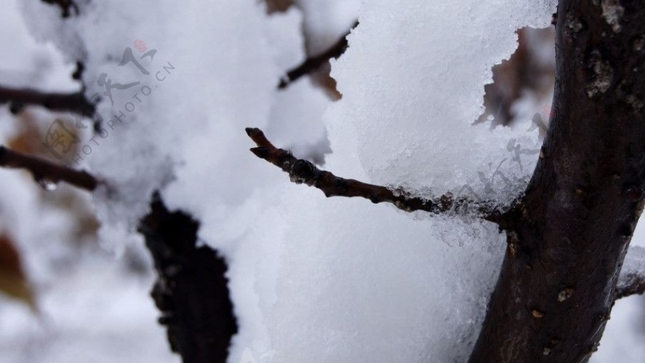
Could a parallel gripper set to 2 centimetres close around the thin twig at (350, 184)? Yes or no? yes
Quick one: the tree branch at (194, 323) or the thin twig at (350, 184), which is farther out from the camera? the tree branch
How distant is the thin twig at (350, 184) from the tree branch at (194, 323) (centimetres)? roughly 19.8 centimetres
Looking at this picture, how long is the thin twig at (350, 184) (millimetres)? roughly 108 millimetres
